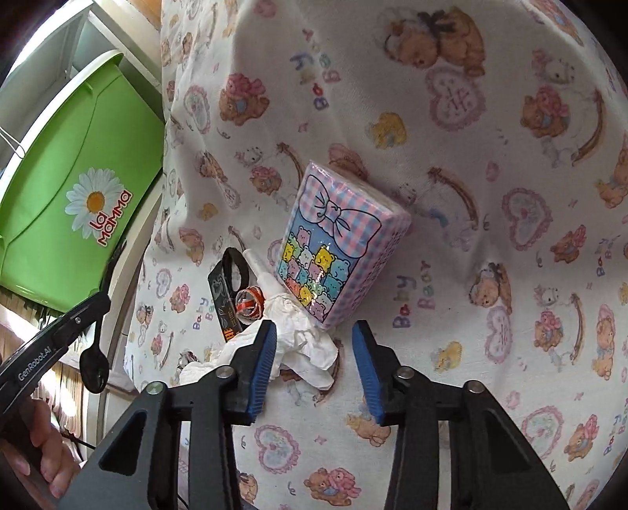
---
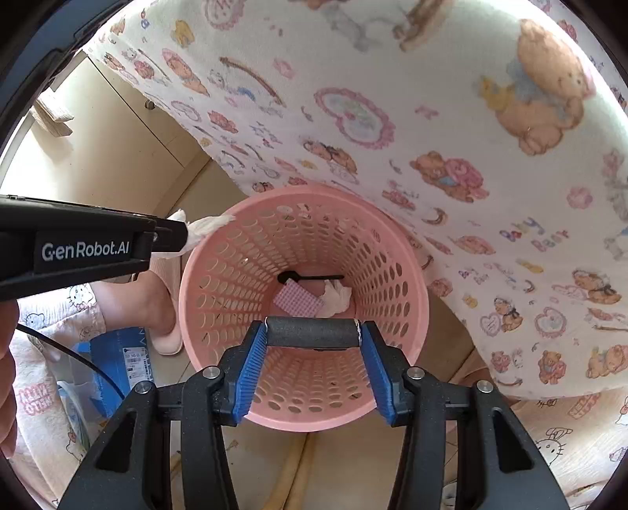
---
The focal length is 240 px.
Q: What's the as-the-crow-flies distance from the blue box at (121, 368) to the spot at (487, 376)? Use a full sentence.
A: Between the blue box at (121, 368) and the spot at (487, 376), the distance is 65.9 centimeters.
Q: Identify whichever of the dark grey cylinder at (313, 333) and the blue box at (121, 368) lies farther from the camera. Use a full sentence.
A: Of the dark grey cylinder at (313, 333) and the blue box at (121, 368), the camera is farther from the blue box.
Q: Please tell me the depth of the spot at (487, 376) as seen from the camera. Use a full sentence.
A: From the viewpoint of this photo, the spot at (487, 376) is 29.0 centimeters away.
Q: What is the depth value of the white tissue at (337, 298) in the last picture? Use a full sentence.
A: Along the camera's viewing axis, the white tissue at (337, 298) in the last picture is 40.9 centimeters out.
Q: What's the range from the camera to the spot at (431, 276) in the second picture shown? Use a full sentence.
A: The distance from the camera to the spot at (431, 276) in the second picture shown is 24.5 centimeters.
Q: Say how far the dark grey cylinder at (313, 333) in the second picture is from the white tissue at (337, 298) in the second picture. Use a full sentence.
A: The distance of the dark grey cylinder at (313, 333) in the second picture from the white tissue at (337, 298) in the second picture is about 29.2 centimeters.
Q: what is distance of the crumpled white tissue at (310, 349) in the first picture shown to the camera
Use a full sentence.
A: The crumpled white tissue at (310, 349) in the first picture shown sits 12.6 centimeters from the camera.
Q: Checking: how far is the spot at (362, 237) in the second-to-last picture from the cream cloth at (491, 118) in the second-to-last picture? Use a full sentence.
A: From the spot at (362, 237) in the second-to-last picture to the cream cloth at (491, 118) in the second-to-last picture it is 7.7 centimeters.
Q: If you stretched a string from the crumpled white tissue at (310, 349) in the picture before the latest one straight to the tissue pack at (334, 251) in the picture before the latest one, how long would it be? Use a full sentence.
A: Measured point to point, the crumpled white tissue at (310, 349) in the picture before the latest one and the tissue pack at (334, 251) in the picture before the latest one are 5.7 centimeters apart.
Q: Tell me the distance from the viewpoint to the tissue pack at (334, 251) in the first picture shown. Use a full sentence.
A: The camera is separated from the tissue pack at (334, 251) in the first picture shown by 10.6 centimeters.
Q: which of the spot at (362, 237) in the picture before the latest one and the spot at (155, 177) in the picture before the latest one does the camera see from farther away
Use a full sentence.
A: From the camera's viewpoint, the farther of the spot at (362, 237) in the picture before the latest one and the spot at (155, 177) in the picture before the latest one is the spot at (155, 177) in the picture before the latest one.
